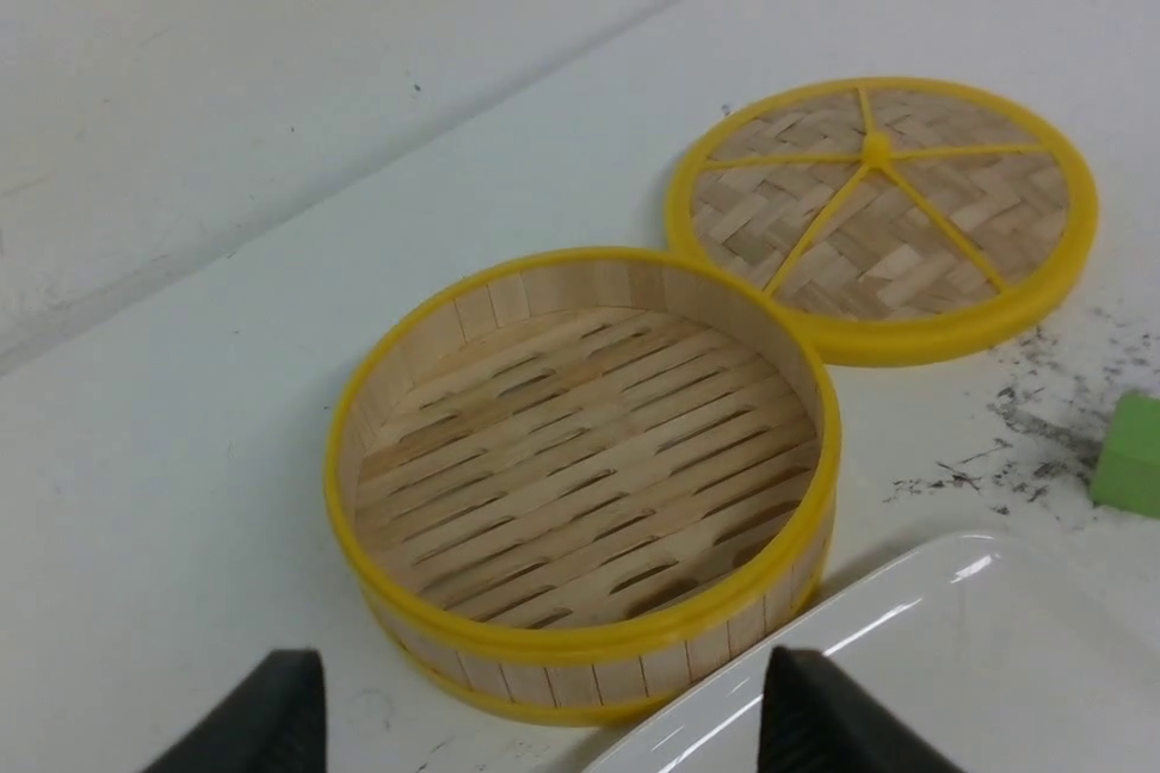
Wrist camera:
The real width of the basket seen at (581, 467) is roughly 22.5 centimeters.
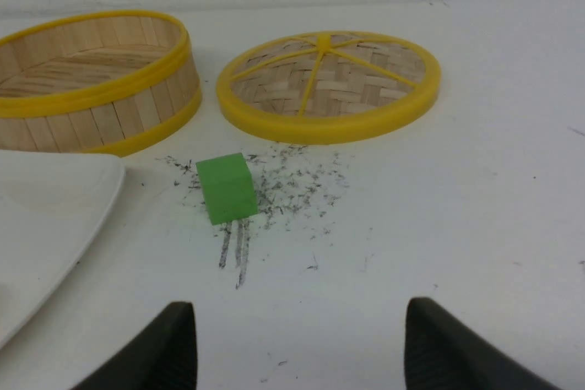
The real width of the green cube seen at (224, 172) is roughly 3.4 centimeters.
